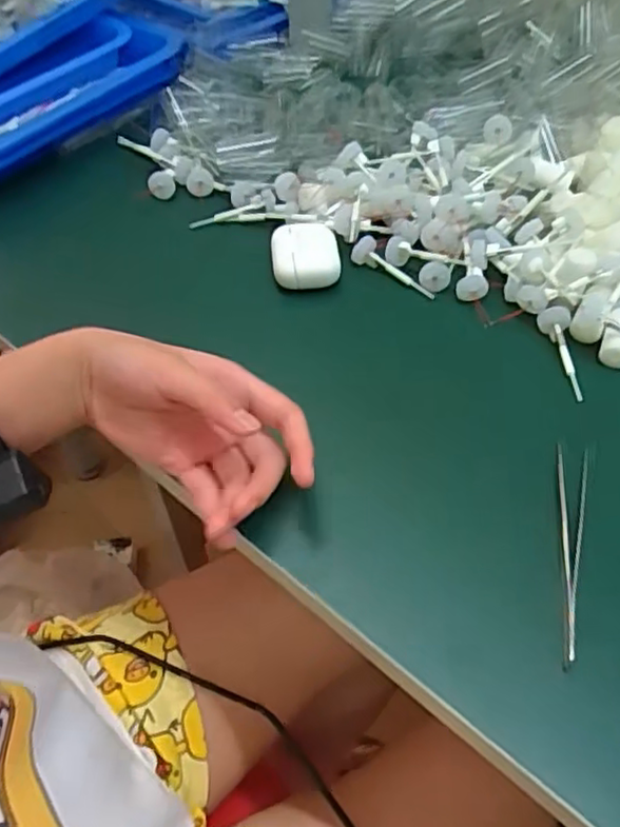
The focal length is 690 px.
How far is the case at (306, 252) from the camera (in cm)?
48.9
